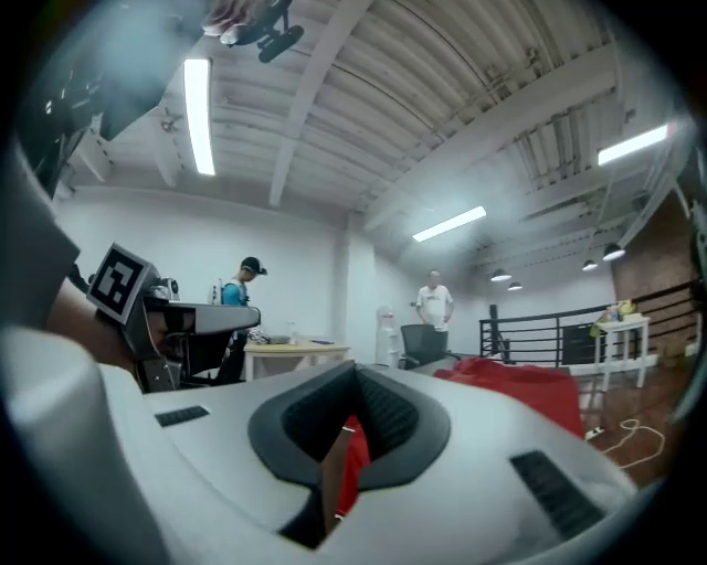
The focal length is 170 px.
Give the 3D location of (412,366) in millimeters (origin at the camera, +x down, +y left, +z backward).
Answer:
(985, -640, -1655)

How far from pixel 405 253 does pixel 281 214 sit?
9.154ft

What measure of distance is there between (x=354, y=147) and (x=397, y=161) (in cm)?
58.7

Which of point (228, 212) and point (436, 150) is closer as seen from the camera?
point (436, 150)

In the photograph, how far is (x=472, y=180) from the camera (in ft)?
6.463

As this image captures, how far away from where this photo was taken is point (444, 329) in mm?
2264

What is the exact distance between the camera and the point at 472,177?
1904mm

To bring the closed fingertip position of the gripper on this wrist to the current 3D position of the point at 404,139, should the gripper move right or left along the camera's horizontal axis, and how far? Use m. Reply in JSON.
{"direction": "right", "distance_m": 0.584}

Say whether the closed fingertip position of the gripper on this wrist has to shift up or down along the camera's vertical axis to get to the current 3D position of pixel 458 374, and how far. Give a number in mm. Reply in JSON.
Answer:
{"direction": "down", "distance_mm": 373}

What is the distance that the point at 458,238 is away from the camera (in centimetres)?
369.1

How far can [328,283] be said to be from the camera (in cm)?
271.7

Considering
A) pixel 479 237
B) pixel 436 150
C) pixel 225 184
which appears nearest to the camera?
pixel 436 150

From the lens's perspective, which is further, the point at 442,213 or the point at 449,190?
the point at 442,213

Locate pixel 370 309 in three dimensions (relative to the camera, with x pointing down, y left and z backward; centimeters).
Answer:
(56.0, -28.3, -289.0)

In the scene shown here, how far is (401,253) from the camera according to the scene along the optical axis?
3.745 metres

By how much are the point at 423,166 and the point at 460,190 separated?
93.0 centimetres

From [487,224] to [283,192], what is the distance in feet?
13.252

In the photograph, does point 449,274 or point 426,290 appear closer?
point 426,290

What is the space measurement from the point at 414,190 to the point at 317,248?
1712mm

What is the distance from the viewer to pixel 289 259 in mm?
2435

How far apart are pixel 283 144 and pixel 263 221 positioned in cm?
126.5

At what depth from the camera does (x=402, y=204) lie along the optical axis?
222.8 cm

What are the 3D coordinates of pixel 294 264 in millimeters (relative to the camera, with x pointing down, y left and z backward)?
(-207, 920, -2461)

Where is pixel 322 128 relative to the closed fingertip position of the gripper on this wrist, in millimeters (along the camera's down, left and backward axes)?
(-1687, 348, -1334)

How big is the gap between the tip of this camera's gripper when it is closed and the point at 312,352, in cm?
150.8

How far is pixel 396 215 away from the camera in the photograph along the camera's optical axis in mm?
3078

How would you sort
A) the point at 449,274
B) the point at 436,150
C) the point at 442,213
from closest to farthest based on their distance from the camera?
the point at 436,150 < the point at 442,213 < the point at 449,274
